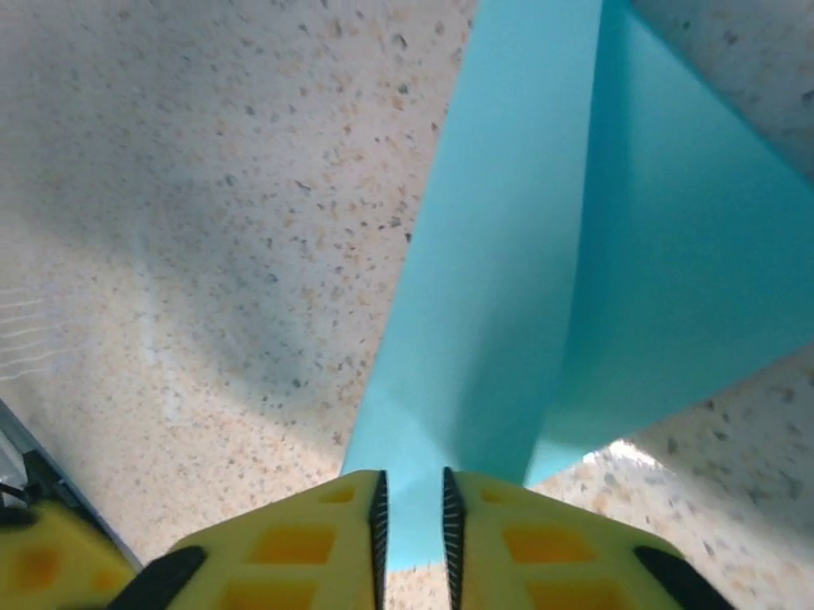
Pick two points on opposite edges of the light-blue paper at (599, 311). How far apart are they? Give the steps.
Physical span: about 7.8 cm
Endpoints: (408, 255), (769, 362)
Span in the image = sqrt((769 - 408)^2 + (362 - 255)^2) = 377 px
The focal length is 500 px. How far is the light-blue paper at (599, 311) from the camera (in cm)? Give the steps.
Depth = focal length * physical span / span in the image = 500 * 7.8 / 377 = 10.3 cm
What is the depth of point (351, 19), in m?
0.12
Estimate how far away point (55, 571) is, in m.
0.11
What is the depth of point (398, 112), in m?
0.12
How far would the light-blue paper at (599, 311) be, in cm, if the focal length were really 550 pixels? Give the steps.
Depth = focal length * physical span / span in the image = 550 * 7.8 / 377 = 11.4 cm
